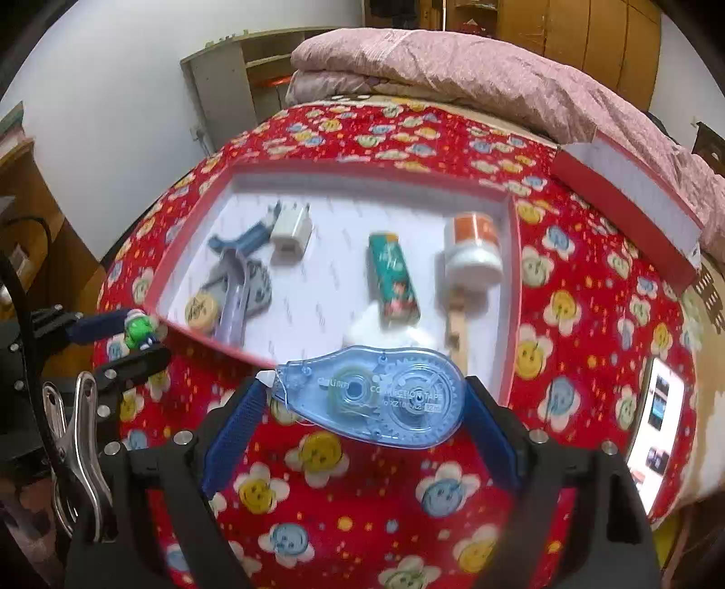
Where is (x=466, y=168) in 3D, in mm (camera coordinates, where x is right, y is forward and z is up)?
(130, 305, 171)

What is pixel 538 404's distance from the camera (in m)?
0.160

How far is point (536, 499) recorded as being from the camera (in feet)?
0.148

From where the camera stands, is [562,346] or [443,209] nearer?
[562,346]

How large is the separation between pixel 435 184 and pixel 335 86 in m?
0.619

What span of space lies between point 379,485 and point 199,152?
66.00 inches

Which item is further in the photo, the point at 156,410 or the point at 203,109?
the point at 203,109

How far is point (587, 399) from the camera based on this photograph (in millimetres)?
152

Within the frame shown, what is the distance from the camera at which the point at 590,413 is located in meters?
0.147

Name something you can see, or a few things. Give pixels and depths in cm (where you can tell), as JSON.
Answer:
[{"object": "phone", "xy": [657, 412]}, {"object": "white bottle", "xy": [474, 249], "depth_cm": 16.6}, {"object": "blue correction tape dispenser", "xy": [372, 397], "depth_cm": 10.4}, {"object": "white charger", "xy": [290, 234], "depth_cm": 20.2}, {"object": "box lid", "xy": [630, 200]}, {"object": "green lighter", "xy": [392, 277], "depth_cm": 18.0}]

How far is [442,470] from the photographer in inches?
5.99

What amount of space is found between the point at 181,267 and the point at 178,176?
135.9 cm

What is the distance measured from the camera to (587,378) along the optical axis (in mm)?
158

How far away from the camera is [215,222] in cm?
25.2

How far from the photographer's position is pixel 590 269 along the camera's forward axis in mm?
196

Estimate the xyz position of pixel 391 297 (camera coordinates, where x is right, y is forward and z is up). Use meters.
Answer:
(0.017, 0.170, 0.004)

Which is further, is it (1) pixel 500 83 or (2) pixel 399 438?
(1) pixel 500 83

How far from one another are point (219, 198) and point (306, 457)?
0.257 m
